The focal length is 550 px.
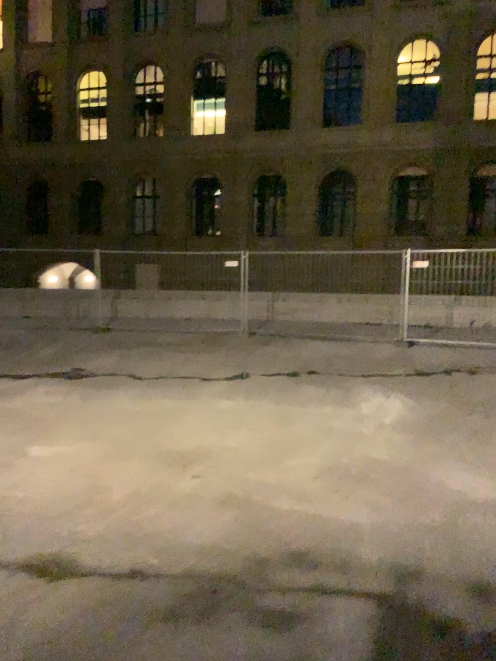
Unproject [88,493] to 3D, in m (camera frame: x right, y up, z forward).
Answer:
(-1.13, -1.21, 3.93)

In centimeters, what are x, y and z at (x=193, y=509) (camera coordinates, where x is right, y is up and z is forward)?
(-36, -124, 370)

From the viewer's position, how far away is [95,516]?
3.58 m

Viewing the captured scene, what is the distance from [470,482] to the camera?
4.02 m

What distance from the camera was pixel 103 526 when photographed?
11.3ft

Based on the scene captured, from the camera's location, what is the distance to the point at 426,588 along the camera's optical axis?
107 inches

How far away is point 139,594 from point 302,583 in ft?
2.66

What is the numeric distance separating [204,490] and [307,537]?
98cm

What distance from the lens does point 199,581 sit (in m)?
2.83

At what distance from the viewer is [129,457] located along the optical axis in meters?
4.65

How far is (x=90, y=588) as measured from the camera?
109 inches

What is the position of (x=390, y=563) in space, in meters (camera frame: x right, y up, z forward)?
(0.77, -1.29, 2.97)

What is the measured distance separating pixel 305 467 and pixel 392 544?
4.34 feet

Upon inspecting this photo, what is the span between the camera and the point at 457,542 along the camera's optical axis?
318 centimetres

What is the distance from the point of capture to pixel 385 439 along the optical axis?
16.2ft
